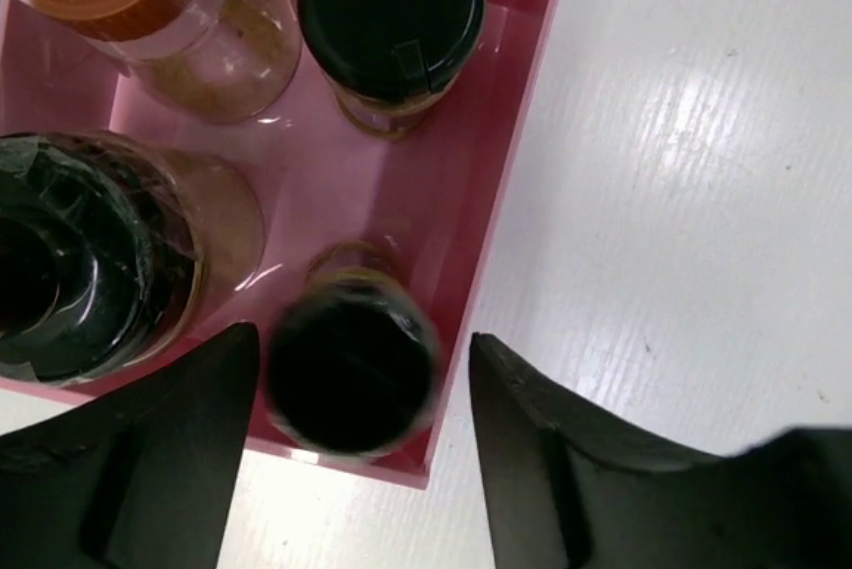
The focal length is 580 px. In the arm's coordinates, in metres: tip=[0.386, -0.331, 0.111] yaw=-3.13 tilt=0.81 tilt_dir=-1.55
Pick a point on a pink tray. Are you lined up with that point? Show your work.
Pink tray: pixel (332, 184)
Where the gripper would land if lowered vertically: (360, 342)
Gap right in the picture ≈ -0.016 m
Gap up in the picture ≈ 0.047 m
Picture right, in the arm's axes = (cos(yaw), sin(yaw)) = (cos(-3.13), sin(-3.13)) = (-1.000, -0.012)
Picture up, in the arm's axes = (-sin(yaw), cos(yaw)) = (0.012, -1.000)
Move = gap right * picture right + gap up * picture up = -0.016 * (-1.000, -0.012) + 0.047 * (0.012, -1.000) = (0.017, -0.047) m
Goal = tip + move = (0.386, -0.331) + (0.017, -0.047) = (0.403, -0.378) m
Distance to move = sqrt(0.017^2 + (-0.047)^2) = 0.050 m
Lined up (within 0.02 m)? 0.050 >= 0.02, so no
